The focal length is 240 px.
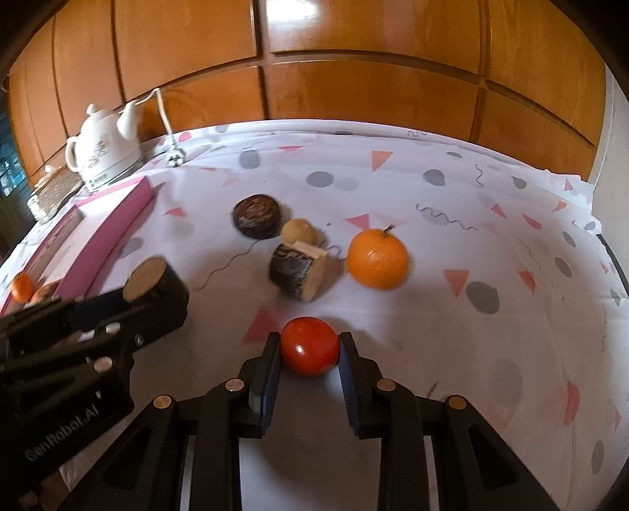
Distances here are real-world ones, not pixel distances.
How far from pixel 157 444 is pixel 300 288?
0.338 feet

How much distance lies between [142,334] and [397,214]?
215mm

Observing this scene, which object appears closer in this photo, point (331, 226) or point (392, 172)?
point (331, 226)

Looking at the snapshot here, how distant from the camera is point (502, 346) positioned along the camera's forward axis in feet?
0.367

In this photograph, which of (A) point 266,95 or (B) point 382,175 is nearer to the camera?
(B) point 382,175

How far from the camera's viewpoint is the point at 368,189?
0.238 metres

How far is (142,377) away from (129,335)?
0.052m

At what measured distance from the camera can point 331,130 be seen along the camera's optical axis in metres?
0.355

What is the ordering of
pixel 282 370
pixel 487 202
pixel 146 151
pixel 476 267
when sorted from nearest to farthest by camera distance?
pixel 282 370 → pixel 476 267 → pixel 487 202 → pixel 146 151

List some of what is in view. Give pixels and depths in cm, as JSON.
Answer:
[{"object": "red tomato", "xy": [309, 346], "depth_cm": 10.4}, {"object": "patterned cloth", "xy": [472, 236], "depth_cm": 18.6}]

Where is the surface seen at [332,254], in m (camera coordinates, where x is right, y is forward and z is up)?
(0.018, 0.175, 0.015)

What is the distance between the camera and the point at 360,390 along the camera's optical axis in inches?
2.92

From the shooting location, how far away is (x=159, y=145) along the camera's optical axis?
38.9cm

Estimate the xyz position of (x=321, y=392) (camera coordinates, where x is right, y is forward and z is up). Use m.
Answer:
(0.006, 0.108, -0.058)

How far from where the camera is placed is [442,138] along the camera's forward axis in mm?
318

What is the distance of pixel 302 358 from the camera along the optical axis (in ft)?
0.340

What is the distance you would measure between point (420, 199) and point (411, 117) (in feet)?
0.726

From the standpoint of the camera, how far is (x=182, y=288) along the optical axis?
119mm
